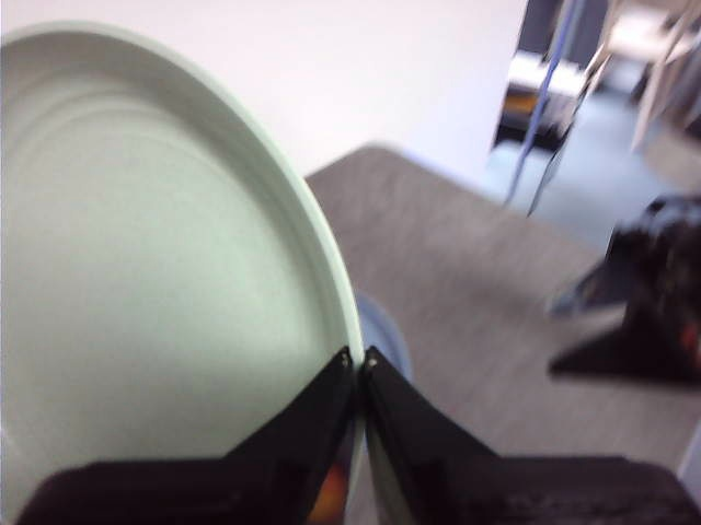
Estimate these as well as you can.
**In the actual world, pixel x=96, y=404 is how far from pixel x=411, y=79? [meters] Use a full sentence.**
Going straight from pixel x=96, y=404 to pixel x=411, y=79 covers 1.128 meters.

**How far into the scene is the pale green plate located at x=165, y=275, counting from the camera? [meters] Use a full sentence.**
The pale green plate located at x=165, y=275 sits 0.165 meters from the camera.

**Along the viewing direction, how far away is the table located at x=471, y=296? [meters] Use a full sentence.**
The camera depth at the table located at x=471, y=296 is 0.829 meters.

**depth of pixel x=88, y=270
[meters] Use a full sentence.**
The distance from the camera to pixel x=88, y=270 comes out to 0.170 meters.

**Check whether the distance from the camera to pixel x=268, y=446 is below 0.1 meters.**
Yep

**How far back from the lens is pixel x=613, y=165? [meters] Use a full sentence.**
Measured from the camera, pixel x=613, y=165 is 2.831 meters away.

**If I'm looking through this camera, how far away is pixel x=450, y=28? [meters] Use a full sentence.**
From where the picture was taken, pixel x=450, y=28 is about 1.185 meters away.

